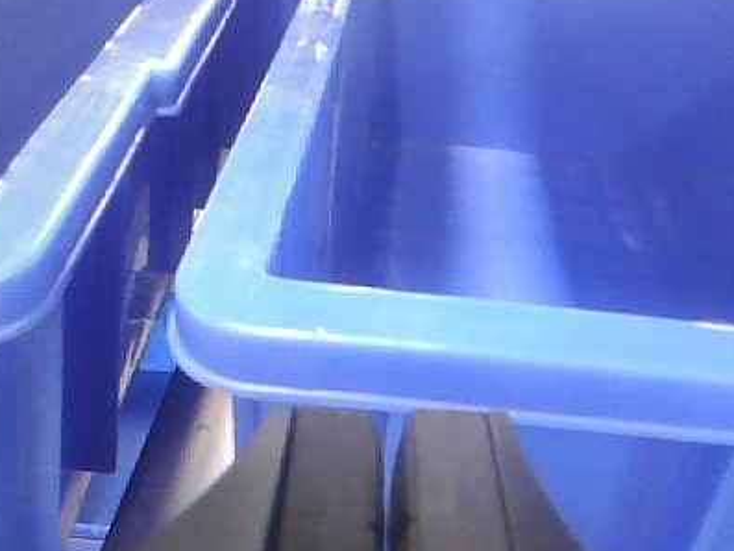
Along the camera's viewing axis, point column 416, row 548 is 8.8 cm out.
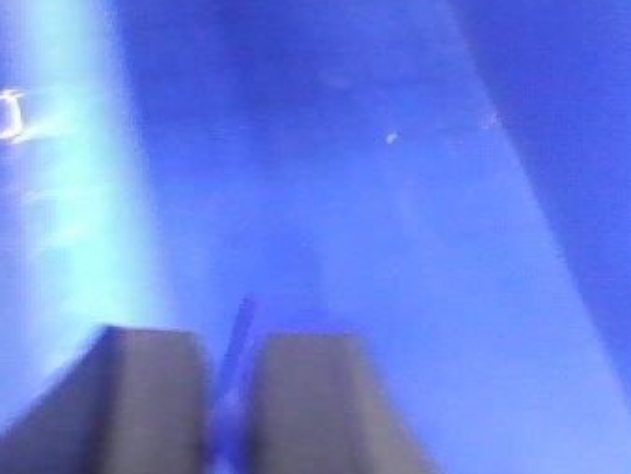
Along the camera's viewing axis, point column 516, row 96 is 47.2 cm out.
